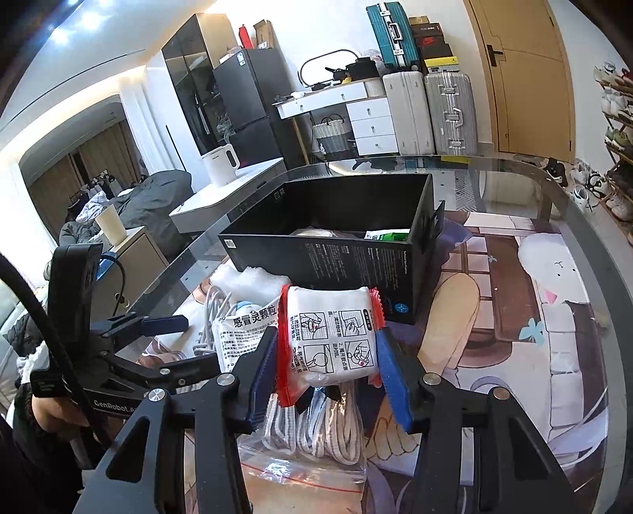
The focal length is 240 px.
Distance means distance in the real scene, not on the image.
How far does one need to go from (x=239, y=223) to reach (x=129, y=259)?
0.62 metres

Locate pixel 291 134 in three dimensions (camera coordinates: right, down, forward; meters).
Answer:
(-0.367, -1.386, 2.106)

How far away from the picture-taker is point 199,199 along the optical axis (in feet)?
3.97

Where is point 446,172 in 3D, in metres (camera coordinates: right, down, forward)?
(0.237, -0.202, 0.414)

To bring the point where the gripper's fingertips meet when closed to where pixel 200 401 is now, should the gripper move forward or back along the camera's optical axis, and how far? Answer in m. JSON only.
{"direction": "back", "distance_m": 0.067}

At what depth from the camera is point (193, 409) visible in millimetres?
62

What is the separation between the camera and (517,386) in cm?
10.9

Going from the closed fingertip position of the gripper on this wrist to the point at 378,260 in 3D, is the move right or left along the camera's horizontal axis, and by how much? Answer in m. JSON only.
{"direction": "right", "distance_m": 0.030}

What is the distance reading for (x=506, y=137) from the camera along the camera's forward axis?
150.1 centimetres

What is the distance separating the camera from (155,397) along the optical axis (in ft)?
0.19

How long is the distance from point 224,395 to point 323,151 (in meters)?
2.37

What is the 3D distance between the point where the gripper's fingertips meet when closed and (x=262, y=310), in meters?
0.06

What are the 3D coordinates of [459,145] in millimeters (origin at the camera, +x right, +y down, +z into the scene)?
(968, -950, 1425)

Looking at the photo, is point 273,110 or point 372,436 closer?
point 372,436

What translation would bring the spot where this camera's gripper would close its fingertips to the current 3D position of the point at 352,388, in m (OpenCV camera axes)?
(0.013, 0.031, 0.002)

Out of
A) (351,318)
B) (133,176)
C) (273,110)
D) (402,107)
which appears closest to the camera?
(351,318)

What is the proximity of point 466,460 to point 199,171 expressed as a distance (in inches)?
138.57

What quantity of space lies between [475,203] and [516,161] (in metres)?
0.29

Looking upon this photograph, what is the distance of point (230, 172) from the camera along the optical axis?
1.24 meters

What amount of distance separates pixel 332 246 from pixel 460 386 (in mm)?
125

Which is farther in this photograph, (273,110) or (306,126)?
(306,126)

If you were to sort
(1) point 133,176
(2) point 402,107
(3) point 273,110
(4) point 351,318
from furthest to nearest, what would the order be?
(1) point 133,176 → (3) point 273,110 → (2) point 402,107 → (4) point 351,318

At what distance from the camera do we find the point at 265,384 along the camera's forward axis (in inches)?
3.33

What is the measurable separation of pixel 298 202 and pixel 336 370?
0.772ft

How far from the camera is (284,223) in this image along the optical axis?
290 mm

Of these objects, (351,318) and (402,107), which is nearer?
(351,318)

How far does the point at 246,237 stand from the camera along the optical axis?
195 mm
